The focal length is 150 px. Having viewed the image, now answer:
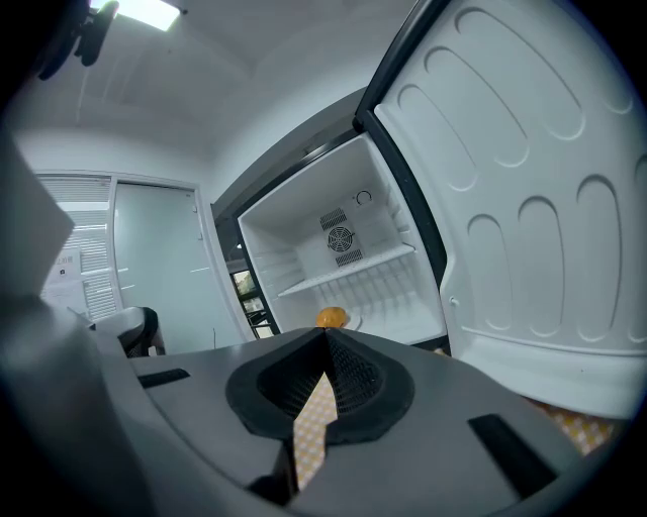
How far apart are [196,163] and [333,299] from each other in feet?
7.924

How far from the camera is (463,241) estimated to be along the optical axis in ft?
0.474

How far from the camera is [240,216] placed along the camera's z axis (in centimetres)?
38.1

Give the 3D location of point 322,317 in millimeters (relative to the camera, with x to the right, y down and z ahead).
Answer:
(-5, 179, 414)

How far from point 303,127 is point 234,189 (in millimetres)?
1013

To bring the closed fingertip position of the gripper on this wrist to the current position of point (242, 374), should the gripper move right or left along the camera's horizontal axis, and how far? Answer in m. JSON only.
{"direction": "left", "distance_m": 0.028}

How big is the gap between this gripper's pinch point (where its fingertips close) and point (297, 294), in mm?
387

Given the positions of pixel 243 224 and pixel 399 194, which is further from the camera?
pixel 243 224

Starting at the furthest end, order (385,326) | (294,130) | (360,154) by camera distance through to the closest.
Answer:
(294,130), (385,326), (360,154)

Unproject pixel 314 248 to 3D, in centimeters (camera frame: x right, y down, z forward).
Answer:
(-3.4, -1.9, 53.5)

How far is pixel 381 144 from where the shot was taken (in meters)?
0.195

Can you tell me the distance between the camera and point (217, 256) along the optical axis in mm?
1470

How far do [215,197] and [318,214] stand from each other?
1.757 meters

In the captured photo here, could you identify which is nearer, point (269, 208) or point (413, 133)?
point (413, 133)

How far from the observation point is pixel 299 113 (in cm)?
105.7

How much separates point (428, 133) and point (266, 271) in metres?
0.433

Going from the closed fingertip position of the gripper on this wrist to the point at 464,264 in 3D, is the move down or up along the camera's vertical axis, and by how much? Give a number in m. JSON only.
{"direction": "up", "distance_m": 0.041}

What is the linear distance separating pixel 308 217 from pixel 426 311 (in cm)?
45.1

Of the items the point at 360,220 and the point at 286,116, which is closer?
the point at 360,220

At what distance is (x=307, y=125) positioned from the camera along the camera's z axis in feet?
3.606

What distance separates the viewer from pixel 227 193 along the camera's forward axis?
60.77 inches

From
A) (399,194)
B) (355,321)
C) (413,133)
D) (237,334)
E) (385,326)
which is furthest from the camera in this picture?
(237,334)

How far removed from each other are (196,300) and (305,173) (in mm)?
1633

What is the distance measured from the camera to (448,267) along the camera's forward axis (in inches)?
6.10

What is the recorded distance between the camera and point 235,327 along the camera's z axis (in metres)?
1.407

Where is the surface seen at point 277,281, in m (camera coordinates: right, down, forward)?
(-0.136, 0.078, 0.428)

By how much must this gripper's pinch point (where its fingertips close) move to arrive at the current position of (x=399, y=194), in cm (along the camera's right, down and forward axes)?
(13.2, -15.3, 12.6)
